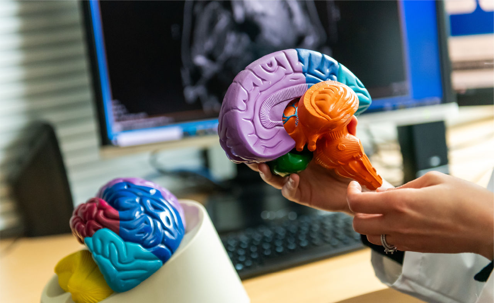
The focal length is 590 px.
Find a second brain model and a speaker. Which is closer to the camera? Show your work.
Second brain model: pixel (296, 115), depth ~ 60.4 cm
Speaker: pixel (42, 184), depth ~ 90.3 cm
Compare the depths: 60.4 < 90.3
Answer: second brain model
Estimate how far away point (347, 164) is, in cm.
60.6
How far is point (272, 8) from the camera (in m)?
0.925
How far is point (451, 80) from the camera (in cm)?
96.7
